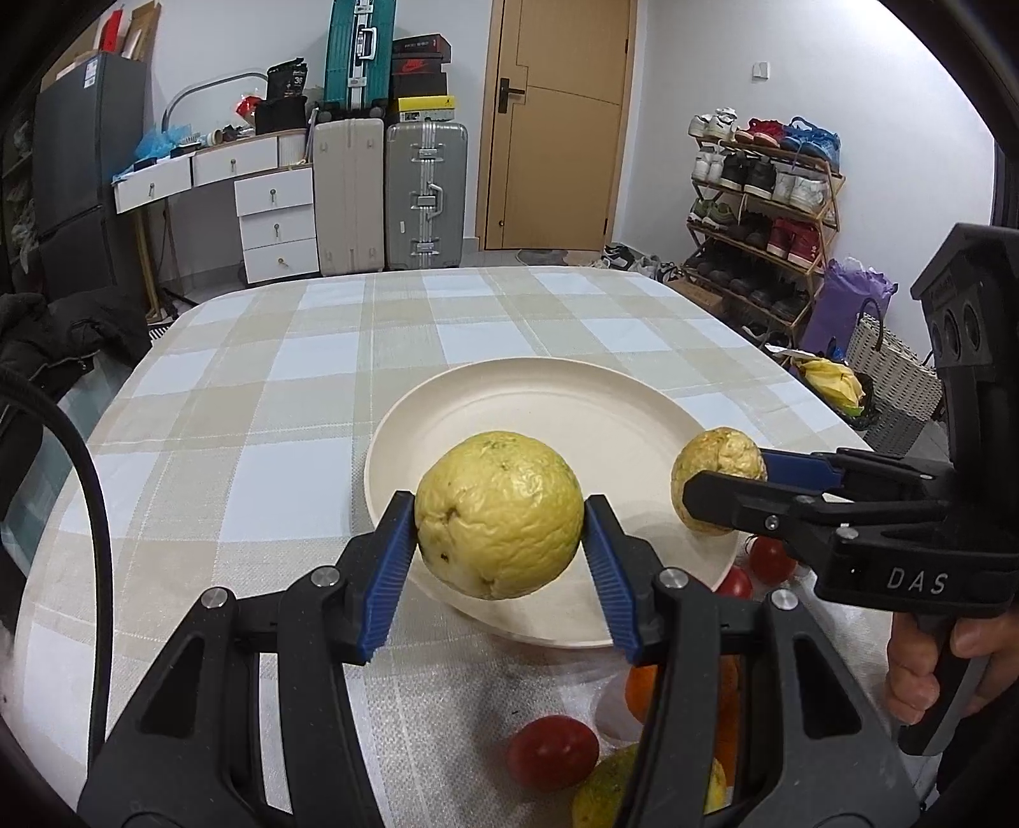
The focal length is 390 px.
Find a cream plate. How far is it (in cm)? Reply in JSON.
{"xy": [510, 395], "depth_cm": 30.2}
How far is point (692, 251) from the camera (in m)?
2.064
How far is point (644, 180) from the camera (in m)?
2.324
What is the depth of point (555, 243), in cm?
264.2
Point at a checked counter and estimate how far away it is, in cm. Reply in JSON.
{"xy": [255, 383], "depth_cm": 30.9}
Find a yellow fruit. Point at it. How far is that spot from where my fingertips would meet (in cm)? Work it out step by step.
Where the fingertips would meet: pixel (498, 500), depth ≈ 13.1 cm
Yellow fruit: pixel (500, 513), depth ≈ 9.4 cm
Forward = object depth - fingertip depth = 9.4 - 13.1 = -3.7 cm
Right of the fingertips ≈ 0.1 cm
Down from the fingertips ≈ -0.6 cm
Straight-line distance = √(forward² + right² + down²) = √((-3.7)² + 0.1² + (-0.6)²) = 3.7 cm
